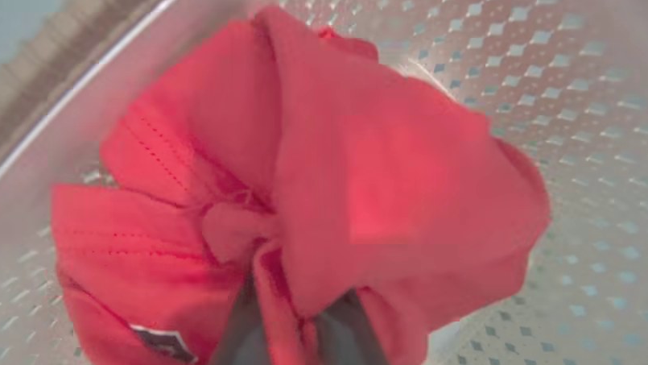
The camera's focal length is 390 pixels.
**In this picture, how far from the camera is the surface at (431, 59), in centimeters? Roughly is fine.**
Approx. 17 cm

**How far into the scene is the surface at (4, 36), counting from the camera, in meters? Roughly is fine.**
Approx. 0.21 m

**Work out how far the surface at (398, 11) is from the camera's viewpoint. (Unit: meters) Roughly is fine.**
Approx. 0.16 m

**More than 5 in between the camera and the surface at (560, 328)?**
Yes

